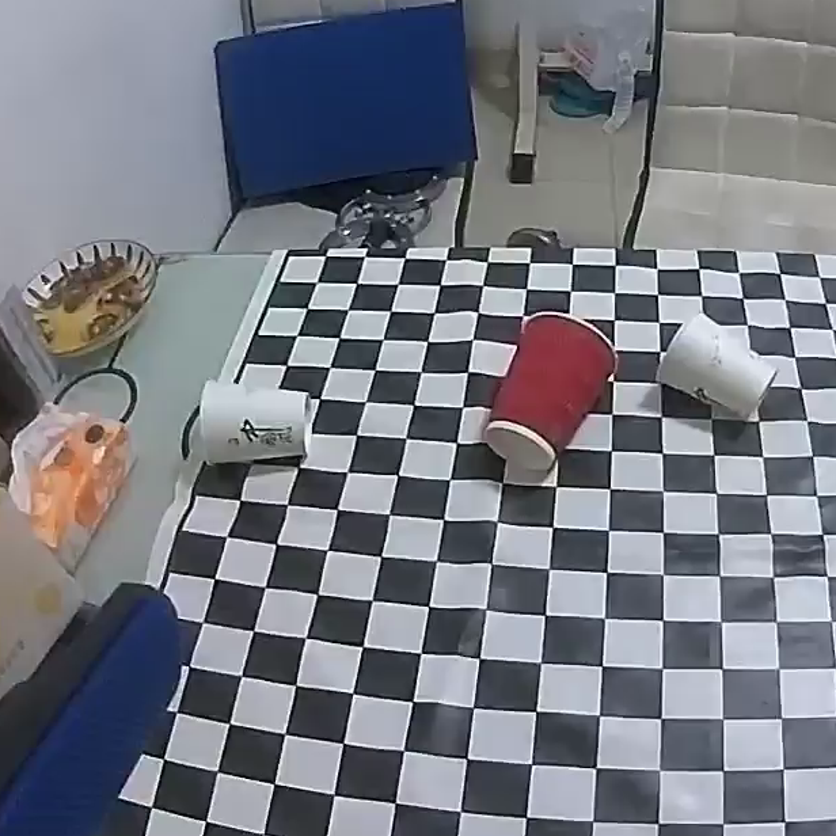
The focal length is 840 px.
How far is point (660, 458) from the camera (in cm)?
69.2
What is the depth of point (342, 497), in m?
0.67
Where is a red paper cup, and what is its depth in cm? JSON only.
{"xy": [550, 395], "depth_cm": 66.3}
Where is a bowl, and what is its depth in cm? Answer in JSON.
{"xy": [91, 293], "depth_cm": 84.5}
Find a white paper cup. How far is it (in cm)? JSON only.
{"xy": [715, 364], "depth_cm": 69.5}
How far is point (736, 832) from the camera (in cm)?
47.3
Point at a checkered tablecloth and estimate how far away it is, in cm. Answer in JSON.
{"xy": [584, 687], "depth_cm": 55.4}
